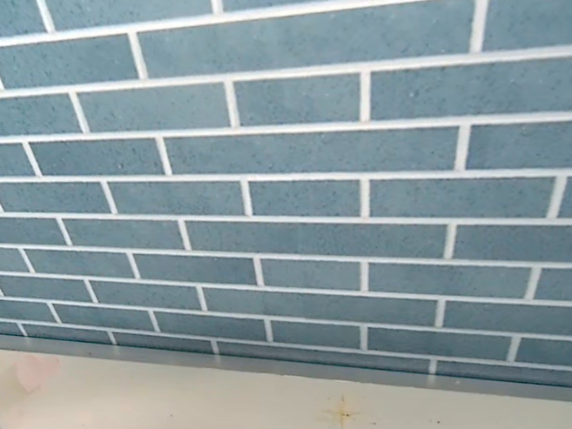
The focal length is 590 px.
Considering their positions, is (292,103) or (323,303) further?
(323,303)

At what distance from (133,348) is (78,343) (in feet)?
0.230

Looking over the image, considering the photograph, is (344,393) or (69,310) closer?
(344,393)

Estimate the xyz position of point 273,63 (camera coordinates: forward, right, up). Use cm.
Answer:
(41.9, -1.3, 9.5)

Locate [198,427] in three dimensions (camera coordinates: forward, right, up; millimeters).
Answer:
(558, -87, -196)

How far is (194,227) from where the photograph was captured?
1.719 feet

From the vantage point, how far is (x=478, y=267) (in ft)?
1.700

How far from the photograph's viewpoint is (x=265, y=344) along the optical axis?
2.028 feet

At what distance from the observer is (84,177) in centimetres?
49.9

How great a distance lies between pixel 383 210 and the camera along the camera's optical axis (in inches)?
19.25

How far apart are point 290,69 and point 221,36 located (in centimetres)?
5.1

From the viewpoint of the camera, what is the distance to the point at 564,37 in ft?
1.308

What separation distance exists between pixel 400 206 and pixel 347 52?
5.07 inches

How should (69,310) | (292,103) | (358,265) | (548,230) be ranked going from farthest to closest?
(69,310)
(358,265)
(548,230)
(292,103)

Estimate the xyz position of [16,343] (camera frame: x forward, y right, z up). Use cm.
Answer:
(65.1, -32.7, -14.6)

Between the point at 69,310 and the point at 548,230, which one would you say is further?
the point at 69,310

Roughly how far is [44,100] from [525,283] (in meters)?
0.410

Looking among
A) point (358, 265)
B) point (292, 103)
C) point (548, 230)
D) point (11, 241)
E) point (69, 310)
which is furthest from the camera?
point (69, 310)

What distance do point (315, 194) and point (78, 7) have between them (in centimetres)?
22.2

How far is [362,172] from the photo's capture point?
1.539ft

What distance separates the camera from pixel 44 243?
1.841ft

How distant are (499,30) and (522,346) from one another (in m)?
0.288

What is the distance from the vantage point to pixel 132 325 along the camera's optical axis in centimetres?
62.7
